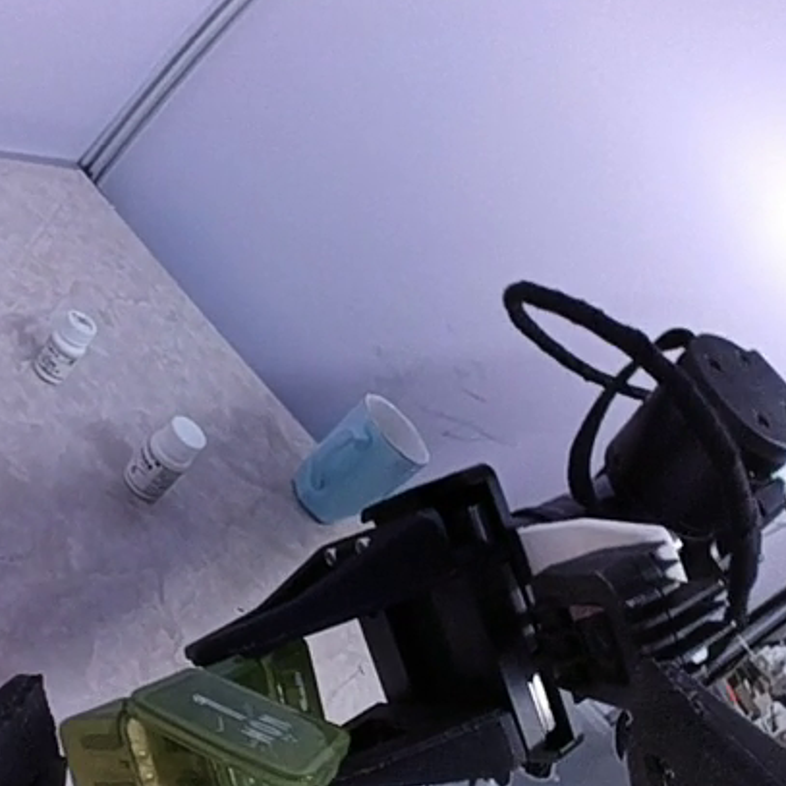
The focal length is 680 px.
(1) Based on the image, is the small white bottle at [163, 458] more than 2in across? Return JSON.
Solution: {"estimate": false}
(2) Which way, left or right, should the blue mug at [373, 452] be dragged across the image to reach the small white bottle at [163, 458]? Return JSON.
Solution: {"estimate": "left"}
